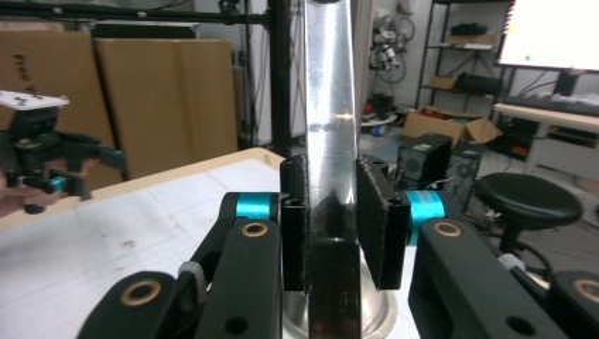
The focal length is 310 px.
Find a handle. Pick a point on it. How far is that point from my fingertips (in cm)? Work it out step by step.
Where the fingertips would meet: at (323, 187), depth ~ 11.2 cm
Handle: at (329, 141), depth ~ 9.8 cm
Forward = object depth - fingertip depth = 9.8 - 11.2 = -1.4 cm
Right of the fingertips ~ 0.1 cm
Down from the fingertips ~ -1.5 cm
Distance = sqrt(forward**2 + right**2 + down**2) = sqrt((-1.4)**2 + 0.1**2 + (-1.5)**2) = 2.1 cm
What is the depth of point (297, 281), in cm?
8.1
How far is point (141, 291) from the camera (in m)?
0.052
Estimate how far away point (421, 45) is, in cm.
306.9
